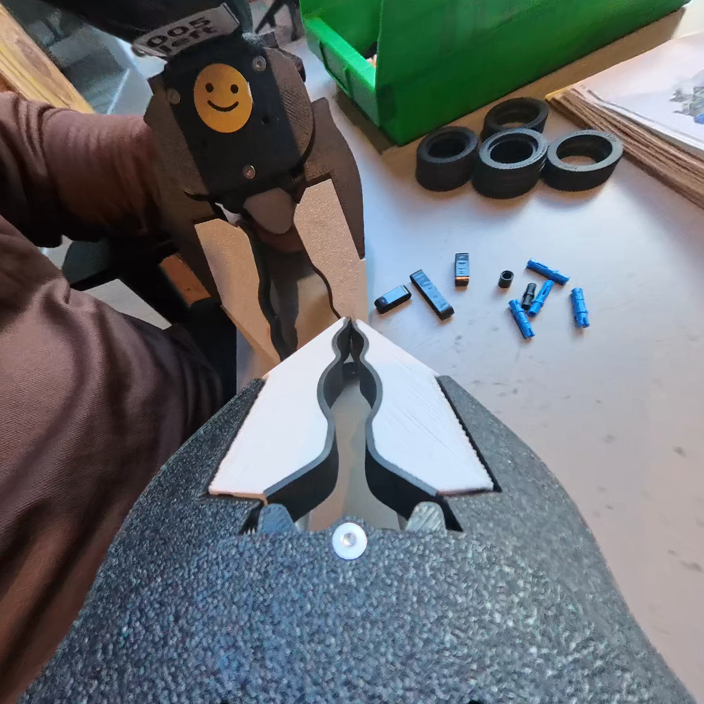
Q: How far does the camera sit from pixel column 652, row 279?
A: Pixel column 652, row 279 sits about 160 millimeters away.
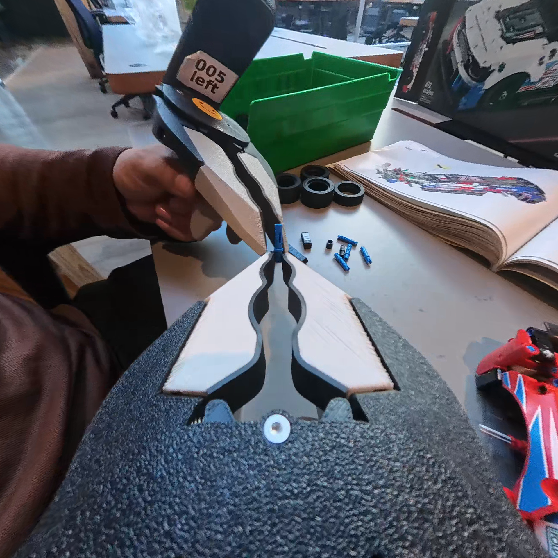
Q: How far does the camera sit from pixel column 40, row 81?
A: Pixel column 40, row 81 sits about 3444 millimeters away.
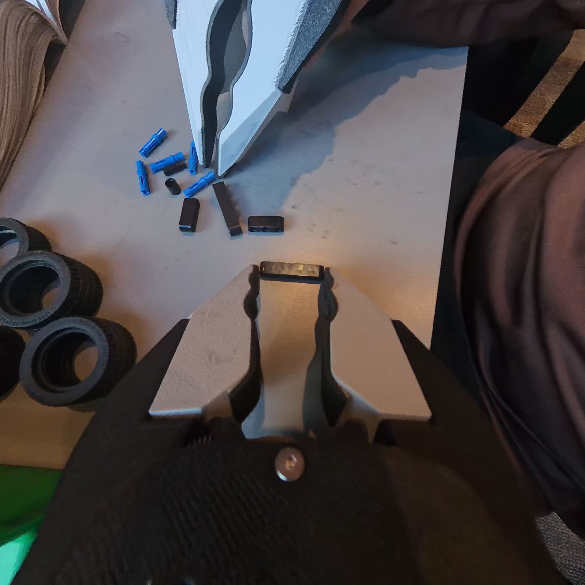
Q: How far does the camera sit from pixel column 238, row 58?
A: Pixel column 238, row 58 sits about 158 millimeters away.
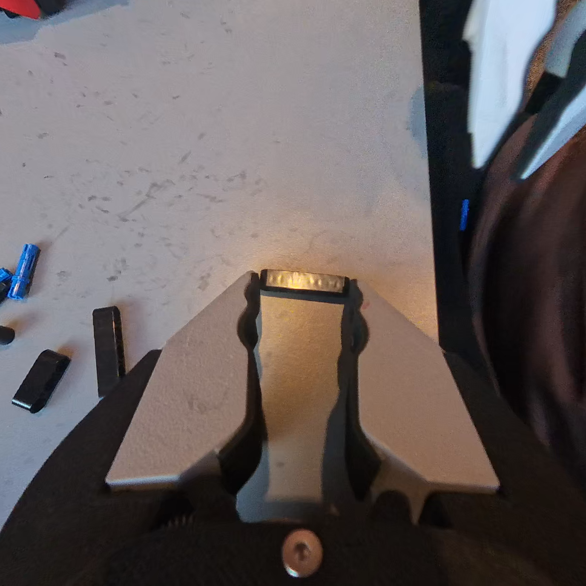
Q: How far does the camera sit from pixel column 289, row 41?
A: Pixel column 289, row 41 sits about 200 millimeters away.
